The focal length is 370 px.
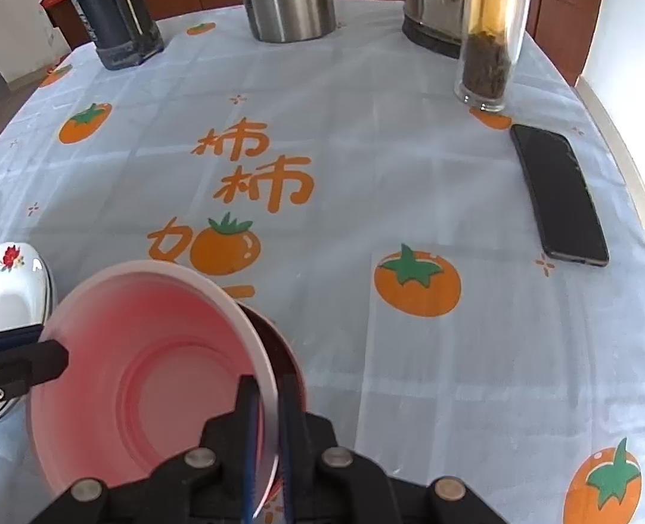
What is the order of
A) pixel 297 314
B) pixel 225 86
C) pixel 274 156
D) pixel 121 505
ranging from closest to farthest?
pixel 121 505, pixel 297 314, pixel 274 156, pixel 225 86

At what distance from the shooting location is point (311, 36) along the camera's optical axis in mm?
459

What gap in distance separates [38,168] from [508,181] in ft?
1.84

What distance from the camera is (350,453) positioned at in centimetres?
7.8

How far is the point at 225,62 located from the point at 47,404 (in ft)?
1.56

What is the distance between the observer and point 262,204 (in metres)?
0.30

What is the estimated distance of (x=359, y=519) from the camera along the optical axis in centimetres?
5.7

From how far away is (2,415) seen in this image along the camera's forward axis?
0.18 m

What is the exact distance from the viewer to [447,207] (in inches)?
11.43

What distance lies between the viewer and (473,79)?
347 millimetres

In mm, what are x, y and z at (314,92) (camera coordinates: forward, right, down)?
(382, -3, -192)

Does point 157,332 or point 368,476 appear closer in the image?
point 368,476

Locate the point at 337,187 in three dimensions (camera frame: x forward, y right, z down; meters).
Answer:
(0.305, 0.014, -0.063)

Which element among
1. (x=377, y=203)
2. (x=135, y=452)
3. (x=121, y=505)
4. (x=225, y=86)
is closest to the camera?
(x=121, y=505)

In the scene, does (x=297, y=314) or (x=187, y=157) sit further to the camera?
(x=187, y=157)

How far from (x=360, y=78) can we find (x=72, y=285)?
0.38 m

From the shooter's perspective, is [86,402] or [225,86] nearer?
[86,402]

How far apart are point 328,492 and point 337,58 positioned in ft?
1.56

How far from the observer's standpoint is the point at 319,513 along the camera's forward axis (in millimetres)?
64

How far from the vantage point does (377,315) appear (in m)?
0.25

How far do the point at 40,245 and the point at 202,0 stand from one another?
88.49 inches

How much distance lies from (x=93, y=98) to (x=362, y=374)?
55.1cm

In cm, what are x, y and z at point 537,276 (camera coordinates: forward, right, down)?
(25.4, 17.3, 0.8)
